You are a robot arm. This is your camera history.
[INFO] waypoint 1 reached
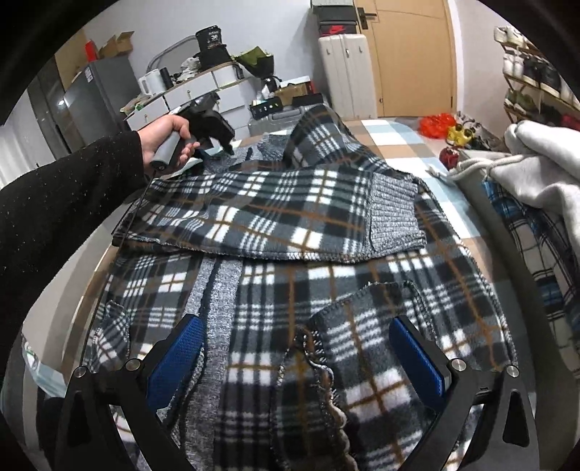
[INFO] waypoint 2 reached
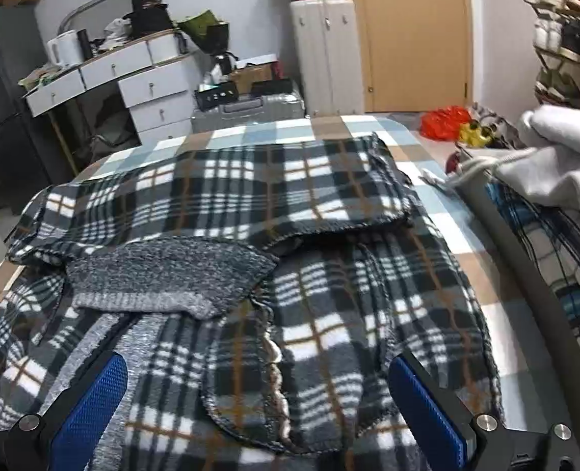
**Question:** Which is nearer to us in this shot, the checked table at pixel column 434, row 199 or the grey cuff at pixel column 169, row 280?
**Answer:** The grey cuff.

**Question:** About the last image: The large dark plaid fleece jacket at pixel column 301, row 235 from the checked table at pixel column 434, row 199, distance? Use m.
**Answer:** 0.178 meters.

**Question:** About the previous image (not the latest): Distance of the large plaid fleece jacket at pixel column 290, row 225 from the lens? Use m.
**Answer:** 0.223 meters.

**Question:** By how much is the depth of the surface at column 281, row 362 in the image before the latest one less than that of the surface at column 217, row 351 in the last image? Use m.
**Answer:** 0.038 meters.

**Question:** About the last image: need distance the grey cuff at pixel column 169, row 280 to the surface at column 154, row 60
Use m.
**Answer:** 1.406 meters.

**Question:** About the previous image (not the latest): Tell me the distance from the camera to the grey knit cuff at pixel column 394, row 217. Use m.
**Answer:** 0.217 meters.

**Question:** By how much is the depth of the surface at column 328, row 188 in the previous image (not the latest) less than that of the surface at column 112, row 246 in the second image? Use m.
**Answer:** 0.050 meters.

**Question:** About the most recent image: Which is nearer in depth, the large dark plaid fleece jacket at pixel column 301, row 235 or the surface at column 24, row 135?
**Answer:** The large dark plaid fleece jacket at pixel column 301, row 235.

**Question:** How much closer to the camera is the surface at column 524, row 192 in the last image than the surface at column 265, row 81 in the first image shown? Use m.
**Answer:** 0.972 meters.

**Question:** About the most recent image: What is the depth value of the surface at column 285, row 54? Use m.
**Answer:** 1.630 meters.

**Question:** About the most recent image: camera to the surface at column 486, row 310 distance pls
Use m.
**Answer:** 0.211 meters.

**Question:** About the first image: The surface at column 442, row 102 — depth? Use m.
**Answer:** 1.318 meters.

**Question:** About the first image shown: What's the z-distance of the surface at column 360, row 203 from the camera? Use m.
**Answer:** 0.224 meters.

